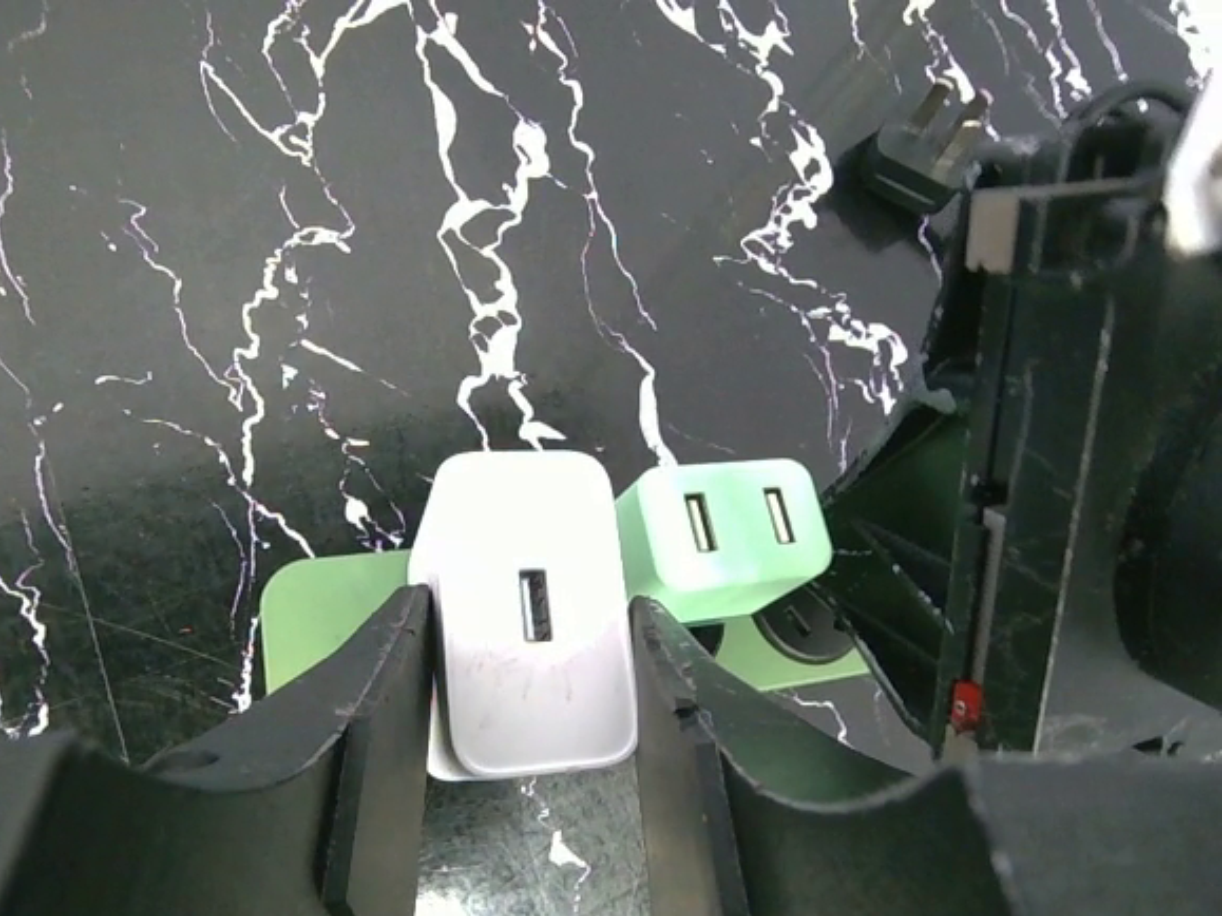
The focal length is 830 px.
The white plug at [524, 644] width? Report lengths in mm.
31
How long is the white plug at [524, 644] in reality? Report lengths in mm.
56
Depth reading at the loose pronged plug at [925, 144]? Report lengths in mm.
289
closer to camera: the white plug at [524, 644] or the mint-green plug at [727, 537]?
white plug
